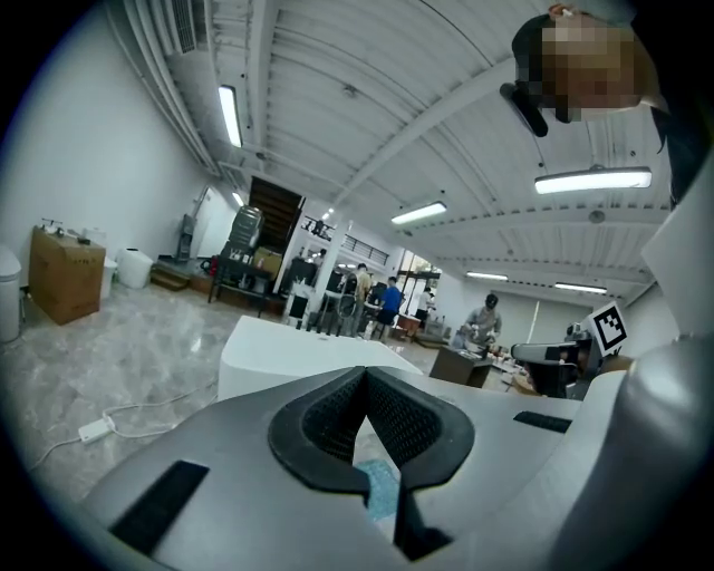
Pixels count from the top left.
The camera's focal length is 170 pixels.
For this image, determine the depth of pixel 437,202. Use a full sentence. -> In this image, the depth of pixel 437,202 is roughly 2.16 metres.
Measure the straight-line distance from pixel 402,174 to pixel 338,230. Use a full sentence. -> The real-world distance between pixel 402,174 and pixel 338,230 is approximately 1.95 metres.
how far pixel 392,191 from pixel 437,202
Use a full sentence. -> The estimated distance from pixel 437,202 to pixel 392,191 is 0.94 metres.
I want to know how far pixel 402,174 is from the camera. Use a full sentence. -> Pixel 402,174 has a depth from the camera of 2.24 metres.
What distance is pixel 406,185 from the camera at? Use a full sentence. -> Relative to the camera, pixel 406,185 sits at a depth of 2.47 metres.
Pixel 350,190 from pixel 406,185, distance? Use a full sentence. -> Measured point to point, pixel 350,190 and pixel 406,185 are 0.98 metres apart.
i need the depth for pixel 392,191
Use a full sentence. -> The distance between the lens and pixel 392,191 is 2.76 metres.
